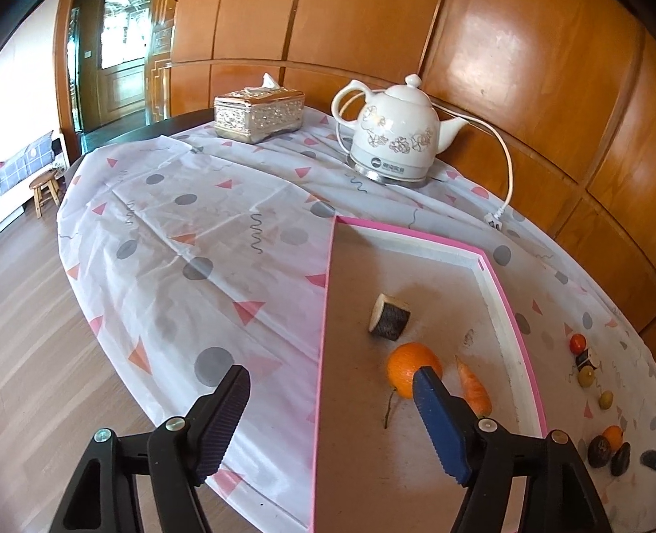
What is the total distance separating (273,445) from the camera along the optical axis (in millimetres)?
147

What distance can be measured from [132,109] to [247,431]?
4.367m

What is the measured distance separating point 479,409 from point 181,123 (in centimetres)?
81.3

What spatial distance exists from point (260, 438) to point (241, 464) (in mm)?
25

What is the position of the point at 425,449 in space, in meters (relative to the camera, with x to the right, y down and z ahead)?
(0.070, 0.128, 0.152)

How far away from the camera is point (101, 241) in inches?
9.75

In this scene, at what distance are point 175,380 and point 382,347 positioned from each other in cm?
16.7

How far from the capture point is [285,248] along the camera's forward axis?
11.13 inches

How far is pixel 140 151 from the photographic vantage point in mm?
427

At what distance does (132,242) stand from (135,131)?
53.3 cm

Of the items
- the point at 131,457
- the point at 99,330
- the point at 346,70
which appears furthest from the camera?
the point at 346,70

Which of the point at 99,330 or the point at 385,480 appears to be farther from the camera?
the point at 99,330

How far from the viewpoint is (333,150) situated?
50.8cm

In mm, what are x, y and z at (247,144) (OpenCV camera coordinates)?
(-153, -237, 472)

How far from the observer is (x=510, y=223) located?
449mm

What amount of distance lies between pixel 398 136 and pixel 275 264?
0.291 m

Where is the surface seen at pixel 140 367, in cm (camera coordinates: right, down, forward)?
(-16.0, 8.1, 17.9)

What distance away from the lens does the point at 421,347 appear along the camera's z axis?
17.6cm

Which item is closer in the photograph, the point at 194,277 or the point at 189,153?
the point at 194,277

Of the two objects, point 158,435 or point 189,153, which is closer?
point 158,435

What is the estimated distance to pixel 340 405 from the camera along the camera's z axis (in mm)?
170

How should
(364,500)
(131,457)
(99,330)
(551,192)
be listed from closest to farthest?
(131,457), (364,500), (99,330), (551,192)

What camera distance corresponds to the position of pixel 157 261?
0.237 meters
